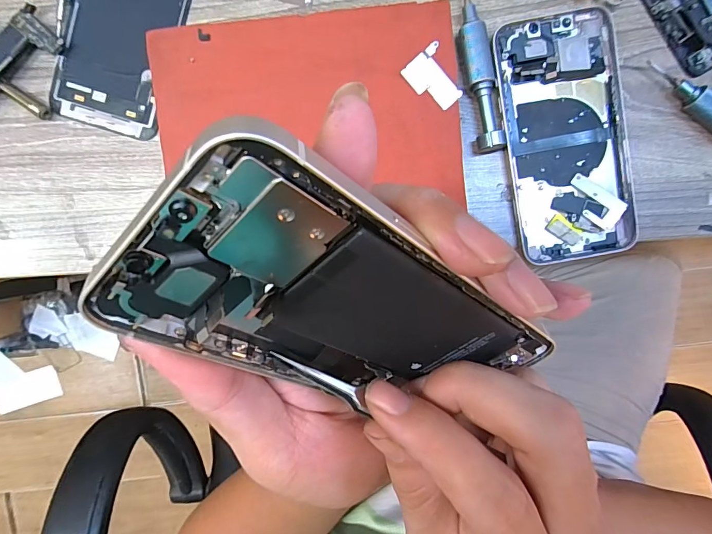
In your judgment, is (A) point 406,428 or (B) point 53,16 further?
(B) point 53,16

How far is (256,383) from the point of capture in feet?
0.463

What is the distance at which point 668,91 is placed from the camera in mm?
238

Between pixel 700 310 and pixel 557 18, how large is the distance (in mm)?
1181

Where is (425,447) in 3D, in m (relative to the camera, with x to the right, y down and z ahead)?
(0.022, 0.056, 0.125)

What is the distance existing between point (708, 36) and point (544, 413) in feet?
0.848

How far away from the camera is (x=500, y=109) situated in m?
0.243

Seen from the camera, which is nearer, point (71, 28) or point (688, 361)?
point (71, 28)

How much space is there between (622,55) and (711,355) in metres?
1.131

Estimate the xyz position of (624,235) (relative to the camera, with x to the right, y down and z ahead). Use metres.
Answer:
(0.170, -0.020, 0.246)

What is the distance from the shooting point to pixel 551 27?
237 mm

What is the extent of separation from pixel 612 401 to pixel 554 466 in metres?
0.358

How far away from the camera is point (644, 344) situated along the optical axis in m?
0.420

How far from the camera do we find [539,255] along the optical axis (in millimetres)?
251

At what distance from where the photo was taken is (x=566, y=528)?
0.425ft

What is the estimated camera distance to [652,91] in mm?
242

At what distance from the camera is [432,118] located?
21.5 cm

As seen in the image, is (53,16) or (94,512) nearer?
(53,16)

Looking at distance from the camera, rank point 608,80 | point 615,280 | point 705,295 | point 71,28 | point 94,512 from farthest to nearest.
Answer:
point 705,295 → point 615,280 → point 94,512 → point 71,28 → point 608,80

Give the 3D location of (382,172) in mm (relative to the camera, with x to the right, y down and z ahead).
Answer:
(15, -50, 216)

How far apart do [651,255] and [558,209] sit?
0.860 ft

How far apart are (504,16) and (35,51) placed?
0.289 m

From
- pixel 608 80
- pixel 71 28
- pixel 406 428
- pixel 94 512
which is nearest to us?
pixel 406 428
